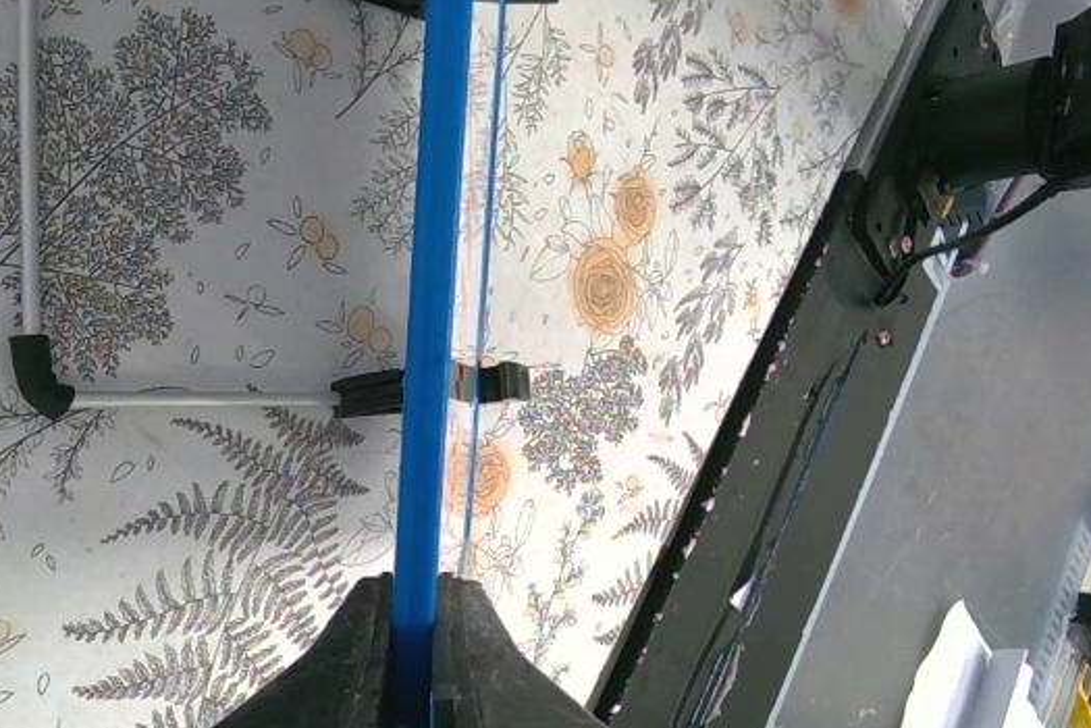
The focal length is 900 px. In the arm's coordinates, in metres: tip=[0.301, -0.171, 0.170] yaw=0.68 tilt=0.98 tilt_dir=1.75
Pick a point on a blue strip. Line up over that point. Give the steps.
Blue strip: at (441, 109)
Spot straight below the gripper: (127, 524)
Gap right in the picture ≈ -0.018 m, ignoring height (the point only appears right of the landing spot because of the viewpoint)
Gap up in the picture ≈ 0.068 m
Picture right, in the arm's axes = (cos(yaw), sin(yaw)) = (cos(0.68), sin(0.68)) = (0.778, 0.629)
Picture up, in the arm's axes = (-sin(yaw), cos(yaw)) = (-0.629, 0.778)
Move = gap right × picture right + gap up × picture up = -0.018 × (0.778, 0.629) + 0.068 × (-0.629, 0.778) = (-0.057, 0.042) m
New position = tip + move = (0.301, -0.171) + (-0.057, 0.042) = (0.244, -0.129) m
Distance to move = √((-0.057)² + 0.042²) = 0.071 m
Lined up before the move (within 0.02 m)? 0.071 ≥ 0.02, so no
